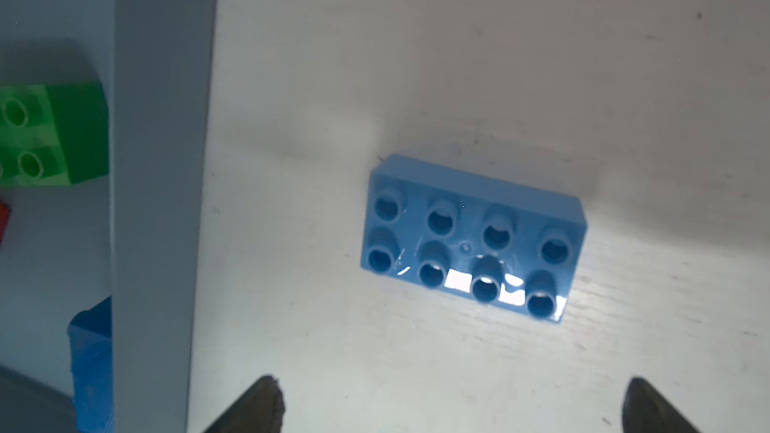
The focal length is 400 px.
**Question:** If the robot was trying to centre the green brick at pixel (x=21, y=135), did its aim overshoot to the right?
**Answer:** Yes.

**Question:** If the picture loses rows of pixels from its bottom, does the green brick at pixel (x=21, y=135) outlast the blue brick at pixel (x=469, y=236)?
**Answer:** Yes.

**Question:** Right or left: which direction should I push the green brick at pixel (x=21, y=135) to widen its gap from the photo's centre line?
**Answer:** Left.

